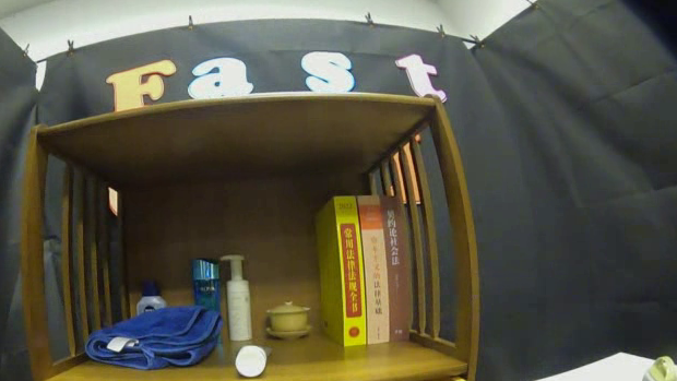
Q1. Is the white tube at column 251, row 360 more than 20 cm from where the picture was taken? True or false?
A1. true

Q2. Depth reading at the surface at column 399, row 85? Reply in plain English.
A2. The estimated depth of the surface at column 399, row 85 from the camera is 146.0 cm.

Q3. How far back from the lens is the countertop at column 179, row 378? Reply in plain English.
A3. The countertop at column 179, row 378 lies at roughly 33.7 cm from the camera.

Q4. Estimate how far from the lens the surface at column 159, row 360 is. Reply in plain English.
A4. Along the camera's viewing axis, the surface at column 159, row 360 is 36.9 cm out.

